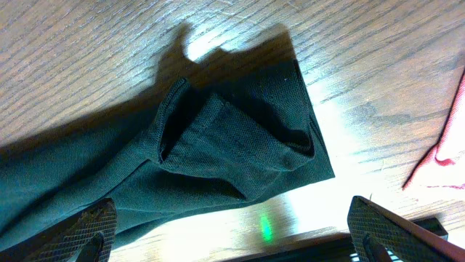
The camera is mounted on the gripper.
Q1. Is the separation between the fabric at (205, 155) and the tool tip below 5 cm? Reply YES or NO.
A1. YES

